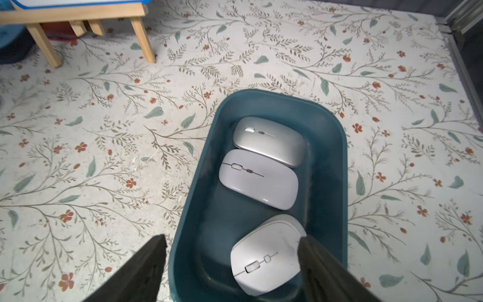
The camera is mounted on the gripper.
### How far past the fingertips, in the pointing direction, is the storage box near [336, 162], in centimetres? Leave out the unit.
11.6

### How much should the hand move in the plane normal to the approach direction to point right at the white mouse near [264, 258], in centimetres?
right by 3.2, then down by 9.7

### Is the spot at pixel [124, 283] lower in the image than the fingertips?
yes

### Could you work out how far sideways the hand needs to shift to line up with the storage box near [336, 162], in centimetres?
right by 12.4

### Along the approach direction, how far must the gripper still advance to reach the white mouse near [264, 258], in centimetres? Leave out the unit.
5.4

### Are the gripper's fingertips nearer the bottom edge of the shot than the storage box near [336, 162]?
yes

